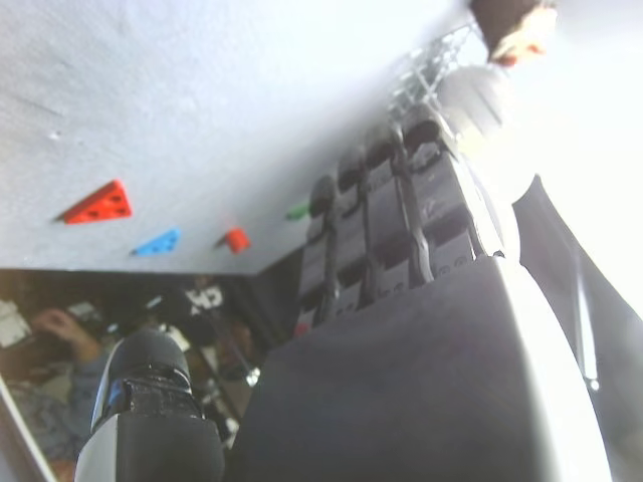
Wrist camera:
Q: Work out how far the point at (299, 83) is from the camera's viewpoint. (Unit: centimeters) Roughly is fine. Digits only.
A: 28
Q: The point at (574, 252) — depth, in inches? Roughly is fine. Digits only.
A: 26
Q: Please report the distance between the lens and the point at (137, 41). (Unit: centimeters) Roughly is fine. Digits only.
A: 17
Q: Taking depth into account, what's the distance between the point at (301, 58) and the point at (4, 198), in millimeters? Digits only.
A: 219
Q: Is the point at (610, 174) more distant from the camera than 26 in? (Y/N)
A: N
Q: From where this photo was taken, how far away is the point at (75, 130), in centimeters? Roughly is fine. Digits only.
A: 19
